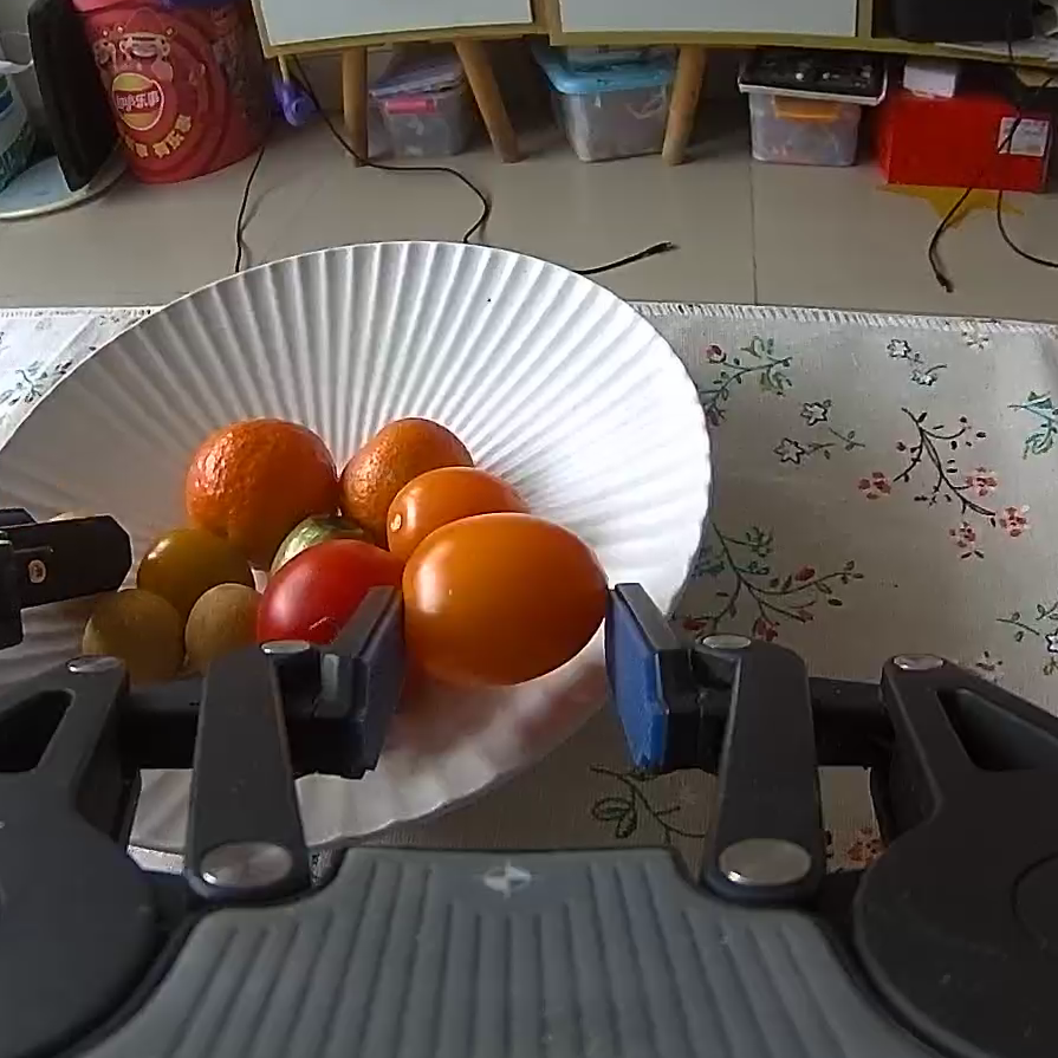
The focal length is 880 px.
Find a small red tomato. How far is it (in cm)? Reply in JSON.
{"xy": [310, 599], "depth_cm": 17.1}
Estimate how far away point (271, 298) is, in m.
0.292
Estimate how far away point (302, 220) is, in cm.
111.8
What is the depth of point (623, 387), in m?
0.234
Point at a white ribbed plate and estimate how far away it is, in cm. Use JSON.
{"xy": [553, 381], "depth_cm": 25.1}
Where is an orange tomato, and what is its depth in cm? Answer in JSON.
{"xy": [507, 594], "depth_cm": 13.7}
